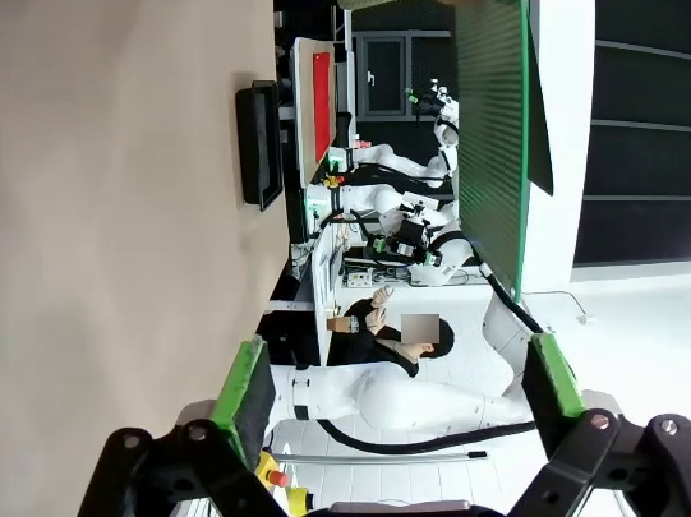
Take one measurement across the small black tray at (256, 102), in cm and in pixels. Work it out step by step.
Actual span ≈ 18.9 cm
Opposite edges: (255, 81), (262, 211)
Span in the image = sqrt((262 - 255)^2 + (211 - 81)^2) = 130 px
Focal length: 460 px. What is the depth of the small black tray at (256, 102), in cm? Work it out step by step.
Depth = focal length * actual span / span in the image = 460 * 18.9 / 130 = 66.9 cm
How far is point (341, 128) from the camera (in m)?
3.352
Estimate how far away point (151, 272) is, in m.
0.364
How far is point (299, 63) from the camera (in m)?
1.554
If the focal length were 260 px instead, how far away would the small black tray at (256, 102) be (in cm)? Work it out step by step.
Depth = focal length * actual span / span in the image = 260 * 18.9 / 130 = 37.8 cm
